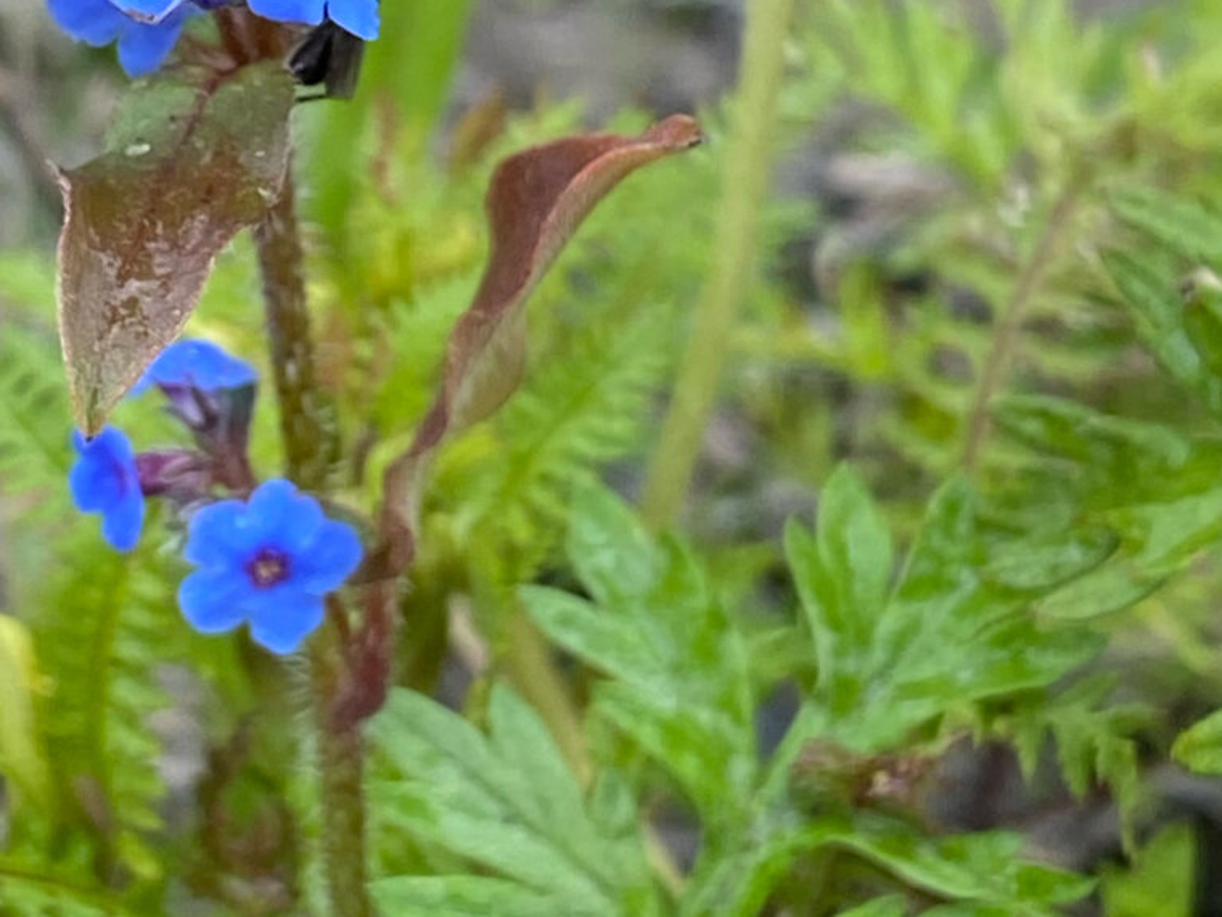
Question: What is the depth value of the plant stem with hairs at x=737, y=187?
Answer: Around 227 millimeters.

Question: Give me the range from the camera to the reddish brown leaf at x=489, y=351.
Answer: Around 177 millimeters.

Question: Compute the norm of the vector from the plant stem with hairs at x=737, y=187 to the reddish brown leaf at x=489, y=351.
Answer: Around 54 millimeters.

